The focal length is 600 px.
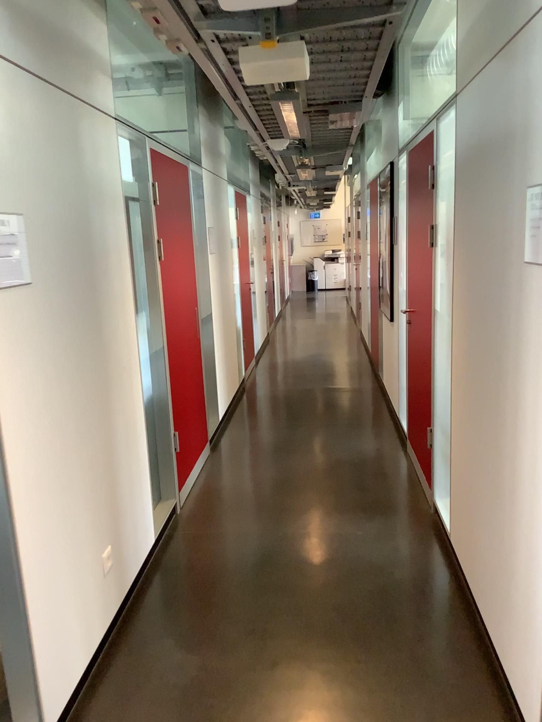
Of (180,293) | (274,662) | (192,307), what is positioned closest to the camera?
(274,662)

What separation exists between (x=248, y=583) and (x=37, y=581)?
1.20m

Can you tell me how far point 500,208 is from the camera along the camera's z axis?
1.95 m

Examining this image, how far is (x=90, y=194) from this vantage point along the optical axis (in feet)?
7.82

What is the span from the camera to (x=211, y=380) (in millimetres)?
4777

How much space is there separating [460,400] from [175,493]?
1.86m

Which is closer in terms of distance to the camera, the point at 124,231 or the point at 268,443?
the point at 124,231

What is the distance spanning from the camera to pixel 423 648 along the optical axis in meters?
2.33

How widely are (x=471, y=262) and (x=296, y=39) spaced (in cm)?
103

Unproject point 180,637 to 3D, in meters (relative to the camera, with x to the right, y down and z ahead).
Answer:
(-0.36, 1.16, 2.45)

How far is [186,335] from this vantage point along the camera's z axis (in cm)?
404

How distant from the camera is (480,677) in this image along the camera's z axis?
2164mm

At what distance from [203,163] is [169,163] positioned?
993 mm

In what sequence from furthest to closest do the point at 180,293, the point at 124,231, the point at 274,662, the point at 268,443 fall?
the point at 268,443, the point at 180,293, the point at 124,231, the point at 274,662

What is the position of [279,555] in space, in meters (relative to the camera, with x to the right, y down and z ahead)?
(0.05, 1.04, 3.06)

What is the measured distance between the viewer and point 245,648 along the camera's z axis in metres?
2.37

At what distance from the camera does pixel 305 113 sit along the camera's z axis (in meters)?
3.61

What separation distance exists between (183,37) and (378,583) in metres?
2.44

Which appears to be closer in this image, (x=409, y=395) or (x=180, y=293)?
(x=180, y=293)

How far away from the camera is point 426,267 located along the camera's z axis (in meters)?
3.73

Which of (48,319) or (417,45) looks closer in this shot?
(48,319)

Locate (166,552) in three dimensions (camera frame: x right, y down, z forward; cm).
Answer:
(-54, 105, 314)

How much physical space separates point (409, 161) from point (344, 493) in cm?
211
